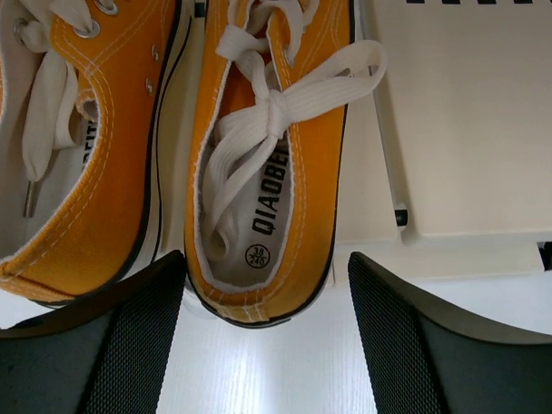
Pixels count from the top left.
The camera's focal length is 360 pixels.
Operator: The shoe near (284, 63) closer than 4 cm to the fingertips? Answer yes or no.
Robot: no
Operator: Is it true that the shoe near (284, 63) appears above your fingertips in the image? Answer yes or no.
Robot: yes
